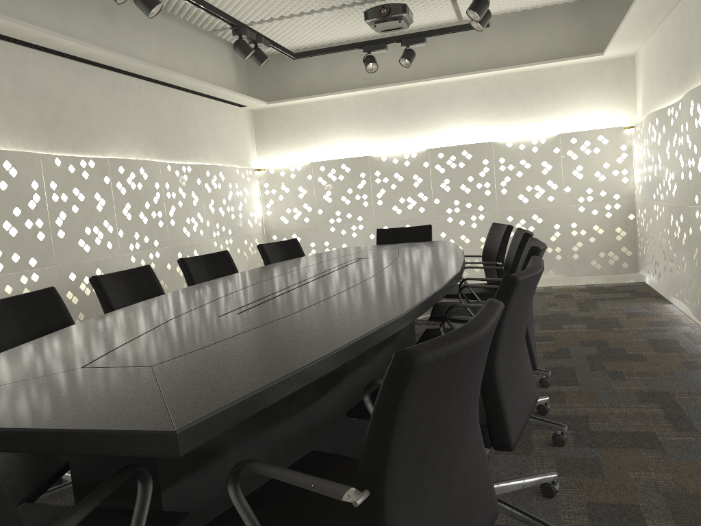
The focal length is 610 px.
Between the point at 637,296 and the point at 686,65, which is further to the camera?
the point at 637,296

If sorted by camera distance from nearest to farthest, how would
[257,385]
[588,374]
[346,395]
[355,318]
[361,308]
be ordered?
1. [257,385]
2. [355,318]
3. [361,308]
4. [346,395]
5. [588,374]

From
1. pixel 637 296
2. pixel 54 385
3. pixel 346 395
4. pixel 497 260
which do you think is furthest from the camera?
pixel 637 296

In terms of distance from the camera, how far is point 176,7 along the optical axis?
442cm

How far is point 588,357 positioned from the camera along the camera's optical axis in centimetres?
333

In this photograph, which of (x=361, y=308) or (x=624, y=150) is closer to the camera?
(x=361, y=308)

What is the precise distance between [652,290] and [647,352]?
2030 mm

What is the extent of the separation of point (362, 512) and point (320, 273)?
1.92 m

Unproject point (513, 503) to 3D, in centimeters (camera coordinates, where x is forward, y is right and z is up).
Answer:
(187, 50, -74)

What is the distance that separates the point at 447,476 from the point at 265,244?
3086 mm

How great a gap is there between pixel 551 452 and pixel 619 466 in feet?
0.78

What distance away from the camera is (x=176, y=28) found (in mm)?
5074

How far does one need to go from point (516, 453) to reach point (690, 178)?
90.2 inches

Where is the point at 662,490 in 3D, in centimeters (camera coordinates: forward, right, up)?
(187, 96, -70)

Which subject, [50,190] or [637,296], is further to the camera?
[637,296]

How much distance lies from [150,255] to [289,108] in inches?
98.3

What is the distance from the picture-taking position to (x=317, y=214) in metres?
6.19

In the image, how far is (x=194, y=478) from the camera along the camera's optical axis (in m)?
1.34

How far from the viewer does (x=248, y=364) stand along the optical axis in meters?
1.24

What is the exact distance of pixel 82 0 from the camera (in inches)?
157

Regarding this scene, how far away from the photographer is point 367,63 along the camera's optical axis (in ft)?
14.2

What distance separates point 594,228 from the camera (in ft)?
18.4

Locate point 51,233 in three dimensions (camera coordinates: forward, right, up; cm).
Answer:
(351, -173, 17)
